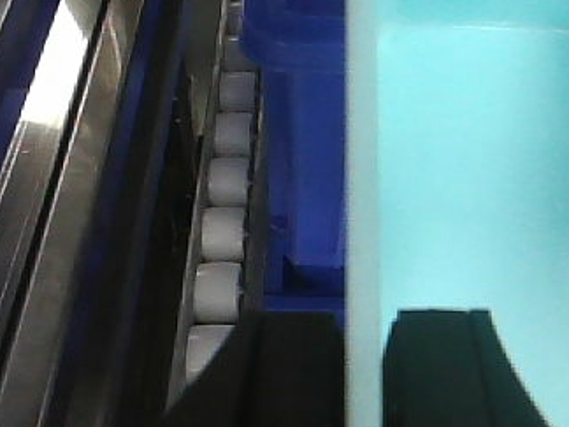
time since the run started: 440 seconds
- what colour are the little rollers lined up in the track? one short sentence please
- the rollers are a whitish grey.
- Given pixel column 478, row 371 and pixel column 506, row 287, return the one closer to the camera.
- Pixel column 478, row 371
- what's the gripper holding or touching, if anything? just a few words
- seems to be a light turquoise bin
- Tell me which of pixel column 568, row 269 and the roller track near column 218, row 243 is more distant from the lens.
- The roller track near column 218, row 243
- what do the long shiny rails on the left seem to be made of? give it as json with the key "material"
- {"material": "metal"}
- Say the depth of pixel column 441, row 396. (in centimetres)
- Approx. 9.5 cm
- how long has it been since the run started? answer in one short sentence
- it's been 440 seconds since the run started.
- Pixel column 478, row 371 is how far from the roller track near column 218, row 243 in centimetres?
- Approx. 41.4 cm
